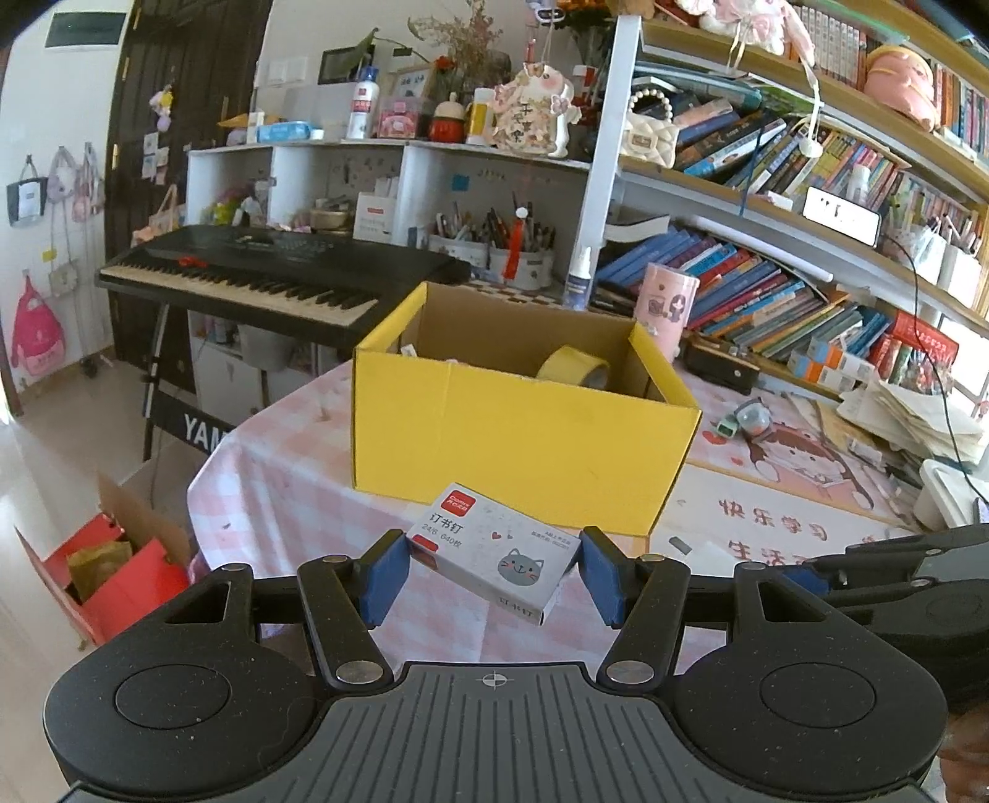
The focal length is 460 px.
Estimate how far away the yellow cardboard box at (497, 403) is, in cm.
32.1
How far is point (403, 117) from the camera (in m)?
0.83
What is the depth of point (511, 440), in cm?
31.7
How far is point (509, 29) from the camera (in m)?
0.78
